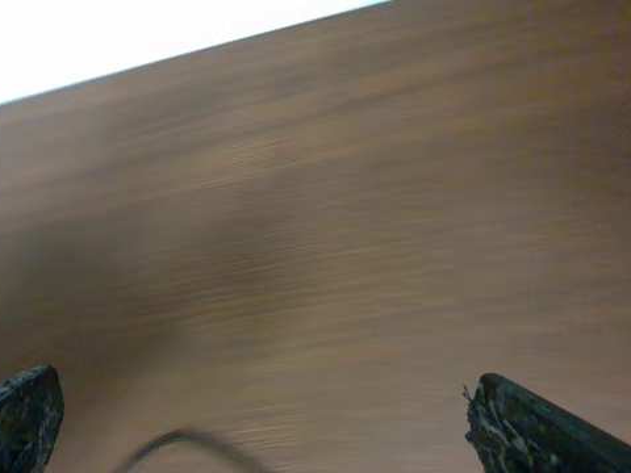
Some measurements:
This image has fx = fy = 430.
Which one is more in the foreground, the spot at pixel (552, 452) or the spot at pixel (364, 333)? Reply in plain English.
It looks like the spot at pixel (552, 452) is nearer.
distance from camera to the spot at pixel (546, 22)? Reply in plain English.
That's 341 millimeters.
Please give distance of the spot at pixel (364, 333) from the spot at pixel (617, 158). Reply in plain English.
My estimate is 195 millimeters.
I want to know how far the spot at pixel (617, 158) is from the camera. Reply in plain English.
It's roughly 287 millimeters from the lens.
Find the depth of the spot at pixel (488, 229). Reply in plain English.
Close to 276 millimeters.
